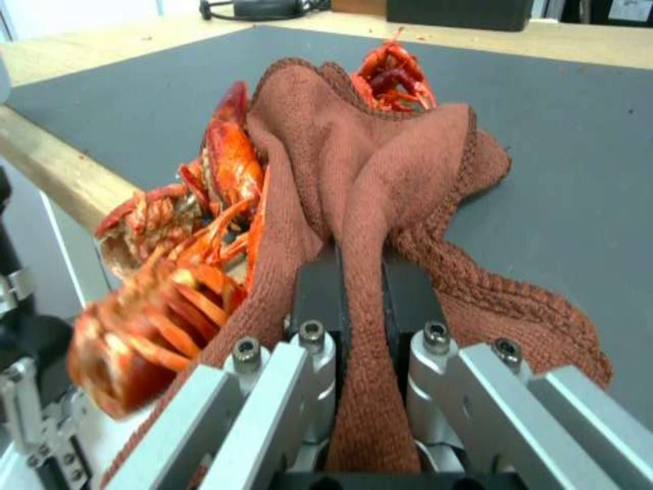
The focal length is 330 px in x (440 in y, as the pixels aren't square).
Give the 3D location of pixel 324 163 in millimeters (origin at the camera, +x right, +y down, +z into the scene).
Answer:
(-1, -26, 141)

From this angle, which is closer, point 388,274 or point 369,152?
point 388,274

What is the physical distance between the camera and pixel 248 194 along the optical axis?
143 mm

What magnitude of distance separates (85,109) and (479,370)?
35.6cm

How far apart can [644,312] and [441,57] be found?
0.326m

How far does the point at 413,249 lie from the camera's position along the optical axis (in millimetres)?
135

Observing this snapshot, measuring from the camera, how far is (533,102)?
27.4cm

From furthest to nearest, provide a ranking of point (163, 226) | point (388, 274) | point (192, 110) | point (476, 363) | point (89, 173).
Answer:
point (192, 110) → point (89, 173) → point (163, 226) → point (388, 274) → point (476, 363)

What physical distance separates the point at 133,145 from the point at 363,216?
195 mm

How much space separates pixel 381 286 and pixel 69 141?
255mm

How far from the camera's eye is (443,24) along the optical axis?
1.815 ft

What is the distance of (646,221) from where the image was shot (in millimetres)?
157

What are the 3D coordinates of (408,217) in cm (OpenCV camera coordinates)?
(3.4, -0.9, 13.7)

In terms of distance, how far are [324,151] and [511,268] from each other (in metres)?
0.087

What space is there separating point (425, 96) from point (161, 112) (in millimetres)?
219

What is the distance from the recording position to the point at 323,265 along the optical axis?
0.358 ft

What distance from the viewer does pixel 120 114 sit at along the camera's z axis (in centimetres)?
28.1

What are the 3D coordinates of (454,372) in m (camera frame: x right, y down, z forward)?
(0.029, 0.022, 0.075)

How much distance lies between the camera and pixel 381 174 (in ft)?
0.423

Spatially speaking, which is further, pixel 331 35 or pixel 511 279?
pixel 331 35

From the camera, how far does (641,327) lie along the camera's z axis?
115mm

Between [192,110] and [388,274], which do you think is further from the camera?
[192,110]

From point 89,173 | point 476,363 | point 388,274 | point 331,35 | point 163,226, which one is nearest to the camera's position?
point 476,363
